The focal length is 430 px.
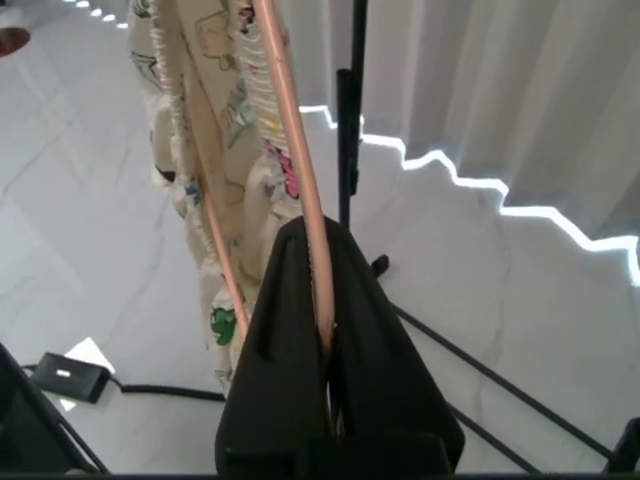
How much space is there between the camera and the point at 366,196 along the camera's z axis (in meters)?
1.529

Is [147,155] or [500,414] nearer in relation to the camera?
[500,414]

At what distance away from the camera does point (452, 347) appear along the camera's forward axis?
3.914ft

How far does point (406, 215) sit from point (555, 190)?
0.443 m

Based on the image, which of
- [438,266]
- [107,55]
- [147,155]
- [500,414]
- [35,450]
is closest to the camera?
[35,450]

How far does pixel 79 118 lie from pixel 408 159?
1.450m

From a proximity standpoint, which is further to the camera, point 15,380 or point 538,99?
point 538,99

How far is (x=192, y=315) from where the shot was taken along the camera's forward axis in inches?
49.82

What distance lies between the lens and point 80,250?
1417mm

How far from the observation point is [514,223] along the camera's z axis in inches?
56.32

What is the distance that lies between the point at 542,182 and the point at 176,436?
50.47 inches

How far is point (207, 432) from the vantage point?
1066 millimetres

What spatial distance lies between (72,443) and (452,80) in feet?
4.495

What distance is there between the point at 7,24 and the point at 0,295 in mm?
2035

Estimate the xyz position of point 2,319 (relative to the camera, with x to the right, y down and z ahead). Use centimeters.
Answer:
(-101.6, 25.5, 126.4)

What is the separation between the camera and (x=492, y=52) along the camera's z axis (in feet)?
3.991

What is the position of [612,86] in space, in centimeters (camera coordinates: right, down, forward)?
(68.0, -36.1, 106.7)

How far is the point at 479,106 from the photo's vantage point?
53.21 inches

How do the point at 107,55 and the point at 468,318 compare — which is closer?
the point at 468,318

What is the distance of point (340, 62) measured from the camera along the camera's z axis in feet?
4.894

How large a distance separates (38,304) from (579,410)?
155.8cm

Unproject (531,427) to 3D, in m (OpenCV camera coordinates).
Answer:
(0.501, 0.447, 1.072)

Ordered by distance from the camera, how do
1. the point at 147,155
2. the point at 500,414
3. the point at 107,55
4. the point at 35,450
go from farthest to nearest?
the point at 107,55 > the point at 147,155 > the point at 500,414 > the point at 35,450
